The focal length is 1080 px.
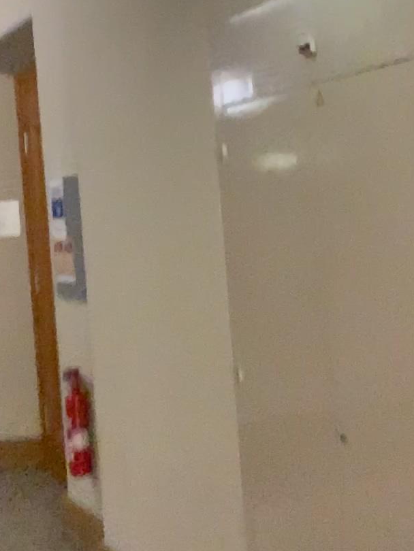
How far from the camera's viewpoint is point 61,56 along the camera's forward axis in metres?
4.85

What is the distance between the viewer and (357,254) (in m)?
2.76

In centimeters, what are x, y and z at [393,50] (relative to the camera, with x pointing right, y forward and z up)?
(44, 254, 54)

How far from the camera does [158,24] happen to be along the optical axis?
378 cm

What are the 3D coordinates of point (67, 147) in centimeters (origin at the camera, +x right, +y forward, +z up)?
(-64, 493, 59)

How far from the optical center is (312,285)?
297cm

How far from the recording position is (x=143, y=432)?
419cm

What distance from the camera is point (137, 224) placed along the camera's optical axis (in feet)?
13.2

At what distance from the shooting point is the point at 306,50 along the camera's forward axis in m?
2.89

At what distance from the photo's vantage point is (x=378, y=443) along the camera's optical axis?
275 cm

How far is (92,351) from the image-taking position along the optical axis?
4.68 m

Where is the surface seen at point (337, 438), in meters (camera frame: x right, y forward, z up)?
(0.35, 2.93, -0.44)
